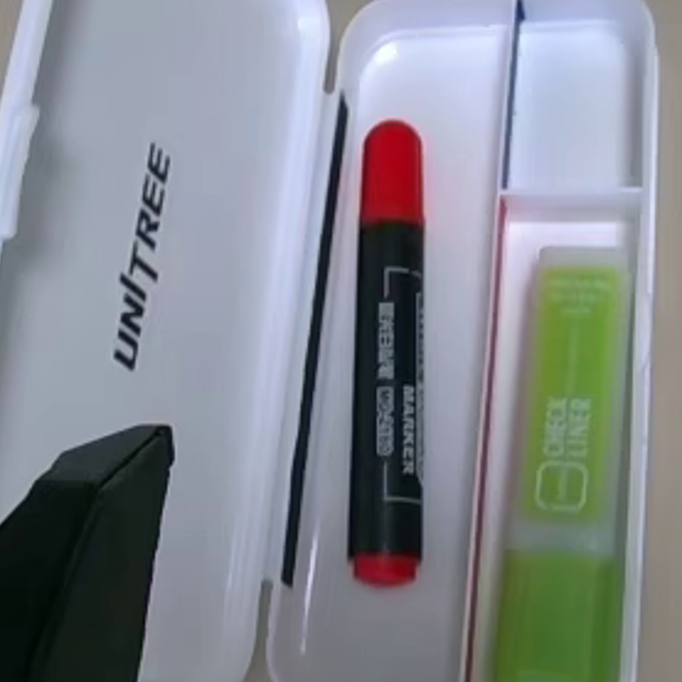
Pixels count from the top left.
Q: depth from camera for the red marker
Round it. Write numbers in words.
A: Nine inches.
